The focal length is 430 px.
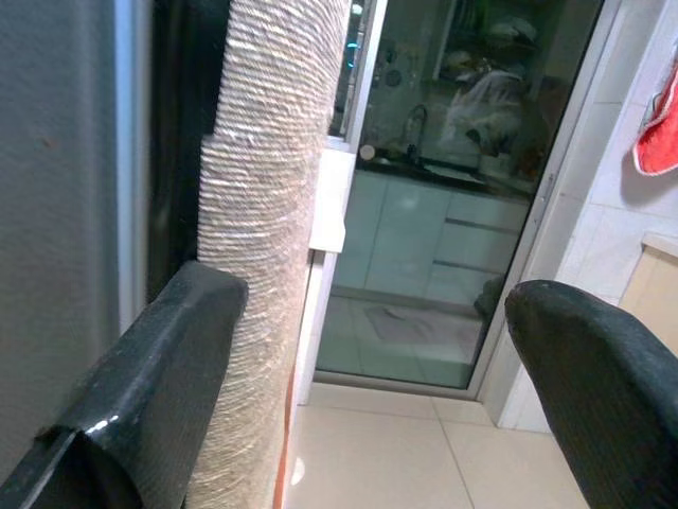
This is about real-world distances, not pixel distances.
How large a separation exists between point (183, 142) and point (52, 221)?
1.22 inches

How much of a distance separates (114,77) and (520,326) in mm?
102

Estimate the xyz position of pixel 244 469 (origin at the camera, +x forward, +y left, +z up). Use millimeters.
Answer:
(135, 31, -64)

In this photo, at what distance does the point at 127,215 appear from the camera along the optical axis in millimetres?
90

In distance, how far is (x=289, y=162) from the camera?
0.356 ft

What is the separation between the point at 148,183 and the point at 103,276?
0.092ft

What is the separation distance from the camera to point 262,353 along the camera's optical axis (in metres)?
0.124

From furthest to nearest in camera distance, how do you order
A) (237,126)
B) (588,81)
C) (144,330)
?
(588,81) → (237,126) → (144,330)

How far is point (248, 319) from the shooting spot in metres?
0.116

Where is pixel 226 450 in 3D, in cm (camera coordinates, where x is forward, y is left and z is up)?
(12.5, 3.4, -5.4)

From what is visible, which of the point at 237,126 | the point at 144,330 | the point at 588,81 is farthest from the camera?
the point at 588,81

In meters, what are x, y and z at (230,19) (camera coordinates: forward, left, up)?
(0.087, 0.023, 0.050)

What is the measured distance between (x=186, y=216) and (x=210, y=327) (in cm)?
3.2

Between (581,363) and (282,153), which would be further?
(282,153)

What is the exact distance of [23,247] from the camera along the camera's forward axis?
0.300ft

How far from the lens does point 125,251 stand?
0.094 m

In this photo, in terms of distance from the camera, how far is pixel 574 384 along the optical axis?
0.075 metres

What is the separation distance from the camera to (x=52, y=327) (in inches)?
4.16

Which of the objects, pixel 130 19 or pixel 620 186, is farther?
pixel 620 186

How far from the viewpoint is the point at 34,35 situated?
0.081 meters

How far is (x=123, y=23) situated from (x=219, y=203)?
0.040m

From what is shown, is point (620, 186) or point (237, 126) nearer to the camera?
point (237, 126)

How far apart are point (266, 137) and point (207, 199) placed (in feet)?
0.066
